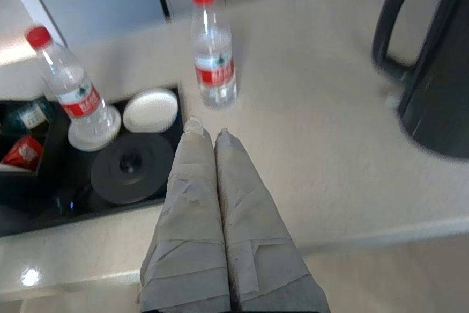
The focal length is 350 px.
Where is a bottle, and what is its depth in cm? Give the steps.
Location: (211, 33)
Edges: (193, 46), (231, 42)
Size in pixels = √((231 − 193)² + (46 − 42)²) = 38 px
True size ≈ 5.6 cm
Depth = focal length × true size ÷ size in pixels = 350 × 5.6 ÷ 38 = 51.6 cm
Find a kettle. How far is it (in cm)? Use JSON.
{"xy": [461, 107], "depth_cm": 39.0}
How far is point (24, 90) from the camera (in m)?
0.739
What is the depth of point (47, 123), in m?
0.619
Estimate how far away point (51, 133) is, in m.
0.575
